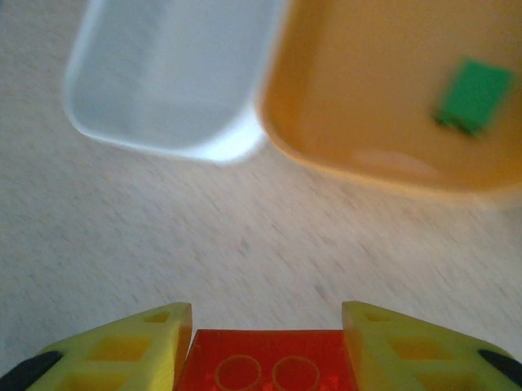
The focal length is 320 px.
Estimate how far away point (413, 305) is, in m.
0.203
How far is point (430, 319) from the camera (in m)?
0.199
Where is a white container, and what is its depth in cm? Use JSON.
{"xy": [171, 73], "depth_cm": 29.0}
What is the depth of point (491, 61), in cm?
20.6
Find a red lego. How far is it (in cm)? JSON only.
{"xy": [265, 362], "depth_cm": 8.0}
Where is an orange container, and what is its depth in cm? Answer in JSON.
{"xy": [383, 90], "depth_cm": 22.6}
